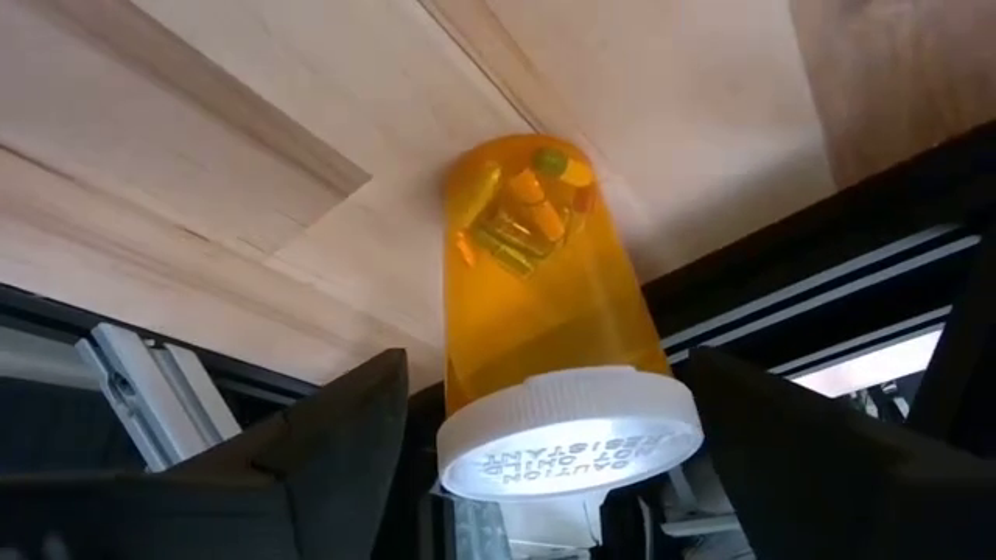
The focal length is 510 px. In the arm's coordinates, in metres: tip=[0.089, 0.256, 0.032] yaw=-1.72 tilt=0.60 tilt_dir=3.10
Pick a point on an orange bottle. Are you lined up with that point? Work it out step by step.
Orange bottle: pixel (543, 296)
Spot straight below the gripper: (558, 364)
Offset right in the picture ≈ -0.005 m
Offset up in the picture ≈ 0.025 m
Picture right, in the arm's axes = (cos(yaw), sin(yaw)) = (cos(-1.72), sin(-1.72)) = (-0.149, -0.989)
Picture up, in the arm's axes = (-sin(yaw), cos(yaw)) = (0.989, -0.149)
Move = offset right × picture right + offset up × picture up = -0.005 × (-0.149, -0.989) + 0.025 × (0.989, -0.149) = (0.025, 0.001) m
New position = tip + move = (0.089, 0.256) + (0.025, 0.001) = (0.114, 0.257) m
Length of the move = √(0.025² + 0.001²) = 0.025 m
Lined up (within 0.02 m)? 0.025 ≥ 0.02, so no
